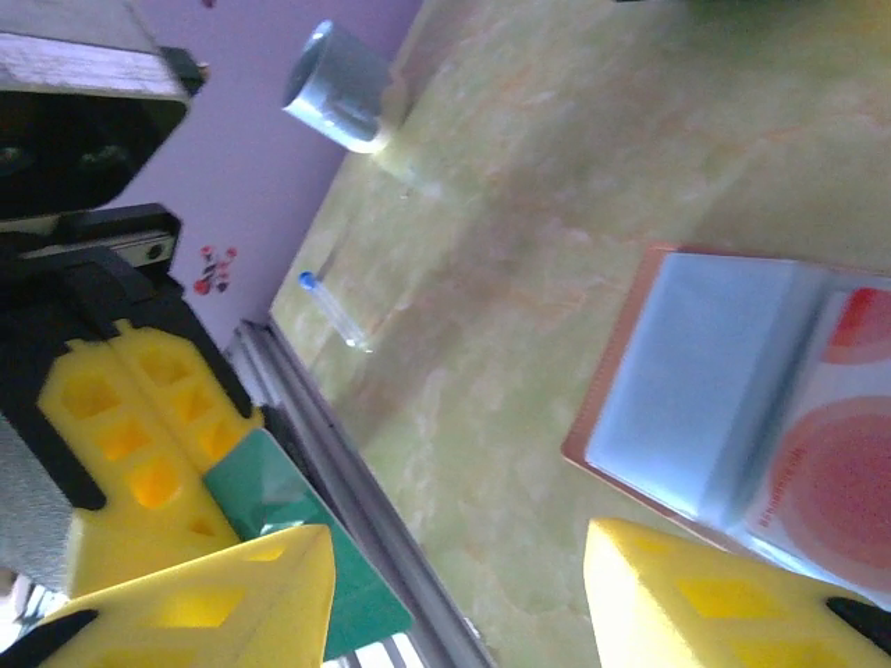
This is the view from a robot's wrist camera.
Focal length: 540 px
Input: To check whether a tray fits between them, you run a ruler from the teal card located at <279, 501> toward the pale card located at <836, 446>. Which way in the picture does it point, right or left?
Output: Right
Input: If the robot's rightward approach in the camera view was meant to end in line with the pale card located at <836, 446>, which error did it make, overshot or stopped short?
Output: Stopped short
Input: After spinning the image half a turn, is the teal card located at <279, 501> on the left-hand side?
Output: No
